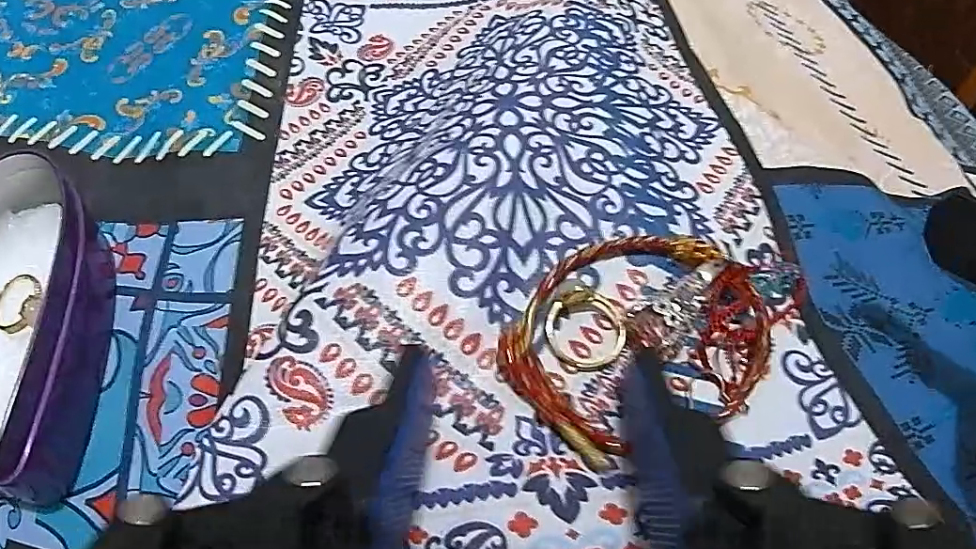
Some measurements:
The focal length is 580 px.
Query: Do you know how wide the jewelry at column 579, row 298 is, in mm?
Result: 19 millimeters
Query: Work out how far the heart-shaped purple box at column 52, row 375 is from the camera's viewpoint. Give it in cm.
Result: 10.1 centimeters
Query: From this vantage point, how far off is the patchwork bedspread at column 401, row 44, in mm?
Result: 238 millimeters
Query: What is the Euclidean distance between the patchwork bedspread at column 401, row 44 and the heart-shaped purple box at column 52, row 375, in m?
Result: 0.188 meters
